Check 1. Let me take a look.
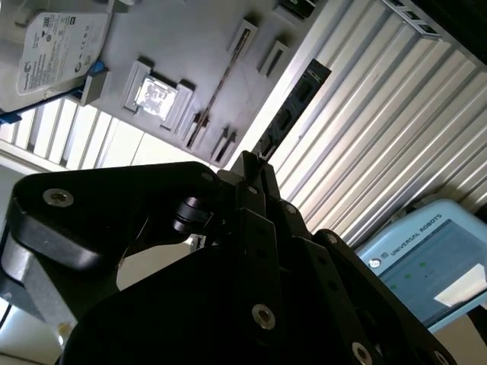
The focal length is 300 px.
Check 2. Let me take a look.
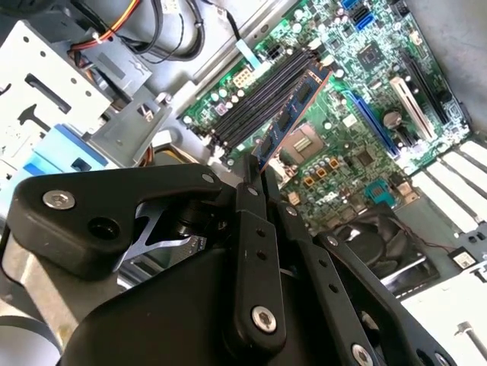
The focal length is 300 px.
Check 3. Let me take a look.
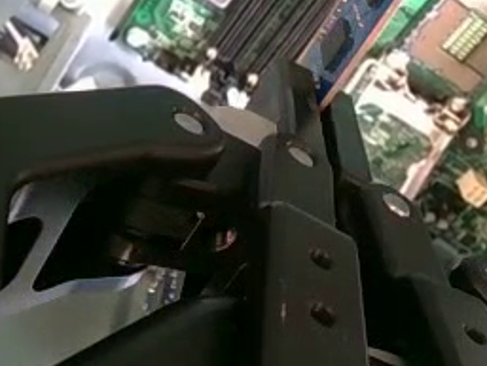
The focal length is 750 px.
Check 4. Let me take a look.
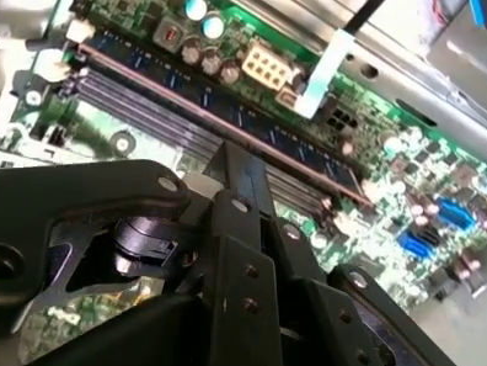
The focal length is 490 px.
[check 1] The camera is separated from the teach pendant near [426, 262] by 40.5 centimetres.
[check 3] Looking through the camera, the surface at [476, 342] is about 9.3 centimetres away.
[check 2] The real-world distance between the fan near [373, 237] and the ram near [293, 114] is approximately 22.6 centimetres.
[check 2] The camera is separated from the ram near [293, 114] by 14.4 centimetres.
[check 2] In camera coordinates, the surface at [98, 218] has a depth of 7.2 centimetres.
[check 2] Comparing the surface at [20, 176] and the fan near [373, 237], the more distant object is the fan near [373, 237].
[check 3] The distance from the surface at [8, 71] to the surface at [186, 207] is 16.7 centimetres.
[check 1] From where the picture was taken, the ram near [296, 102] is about 13.7 centimetres away.
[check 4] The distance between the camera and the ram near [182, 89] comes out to 18.8 centimetres.
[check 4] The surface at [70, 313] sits 28.2 centimetres from the camera.
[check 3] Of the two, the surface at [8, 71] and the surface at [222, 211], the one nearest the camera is the surface at [222, 211].
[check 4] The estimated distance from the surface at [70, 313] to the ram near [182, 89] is 16.7 centimetres.
